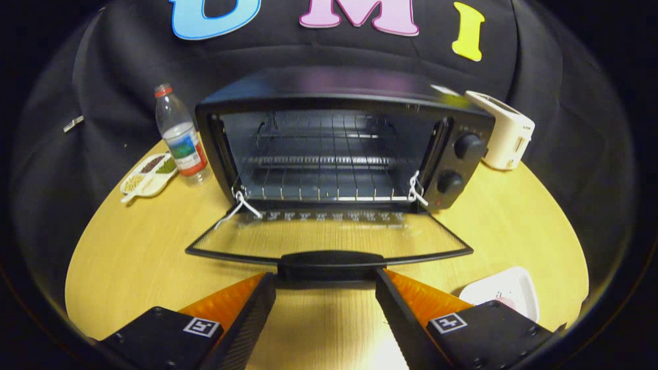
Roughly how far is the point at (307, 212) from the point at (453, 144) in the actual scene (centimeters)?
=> 21.9 centimeters.
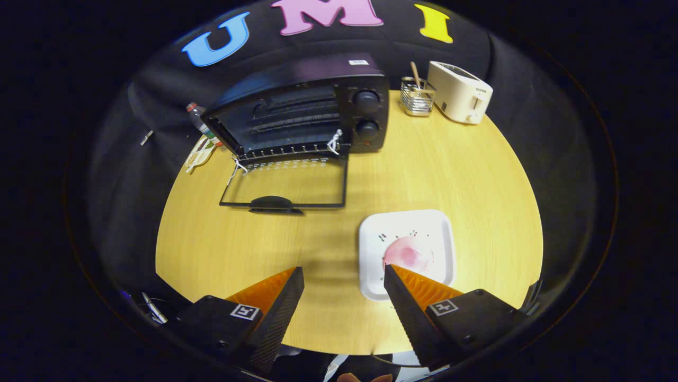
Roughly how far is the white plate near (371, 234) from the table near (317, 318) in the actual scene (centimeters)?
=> 19.5 centimeters.
